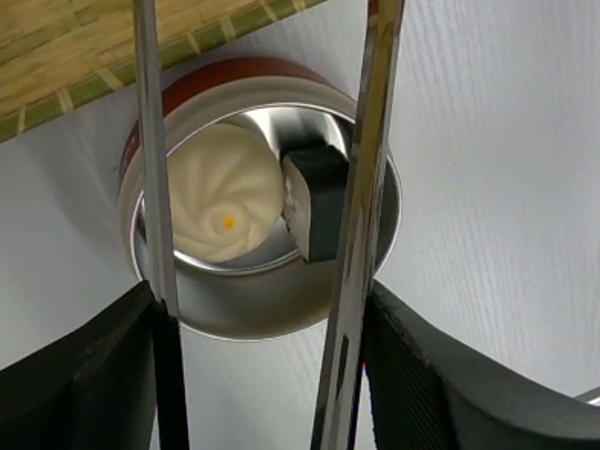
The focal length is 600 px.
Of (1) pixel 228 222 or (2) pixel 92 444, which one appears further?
(1) pixel 228 222

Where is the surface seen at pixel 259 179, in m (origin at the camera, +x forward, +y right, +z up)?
(0.238, -0.016, 0.018)

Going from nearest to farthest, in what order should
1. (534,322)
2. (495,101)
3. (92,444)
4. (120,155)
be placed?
1. (92,444)
2. (120,155)
3. (495,101)
4. (534,322)

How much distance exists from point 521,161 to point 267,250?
0.143 m

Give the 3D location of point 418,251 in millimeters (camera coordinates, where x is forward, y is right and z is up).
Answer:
(335, 65, -15)

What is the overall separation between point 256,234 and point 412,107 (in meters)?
0.101

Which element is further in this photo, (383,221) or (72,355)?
(383,221)

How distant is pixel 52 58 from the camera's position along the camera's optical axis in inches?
8.60

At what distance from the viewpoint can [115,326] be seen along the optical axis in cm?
10.9

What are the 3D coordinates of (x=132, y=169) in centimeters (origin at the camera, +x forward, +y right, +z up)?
(21.6, -6.2, 2.1)

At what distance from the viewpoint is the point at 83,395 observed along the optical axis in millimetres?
82

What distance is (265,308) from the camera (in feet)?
0.909

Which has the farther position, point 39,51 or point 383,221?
point 383,221

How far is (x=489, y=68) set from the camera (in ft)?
0.944

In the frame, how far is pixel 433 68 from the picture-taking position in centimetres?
28.0

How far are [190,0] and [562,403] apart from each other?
19.8cm

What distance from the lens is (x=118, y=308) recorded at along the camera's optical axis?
122 millimetres

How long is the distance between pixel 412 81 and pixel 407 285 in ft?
0.396

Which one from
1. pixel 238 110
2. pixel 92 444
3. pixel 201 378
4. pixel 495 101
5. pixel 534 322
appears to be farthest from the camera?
pixel 534 322

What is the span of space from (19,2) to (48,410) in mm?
186

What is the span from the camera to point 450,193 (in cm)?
32.1

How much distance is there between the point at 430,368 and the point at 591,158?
0.287 m

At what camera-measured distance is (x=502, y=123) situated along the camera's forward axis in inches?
12.06
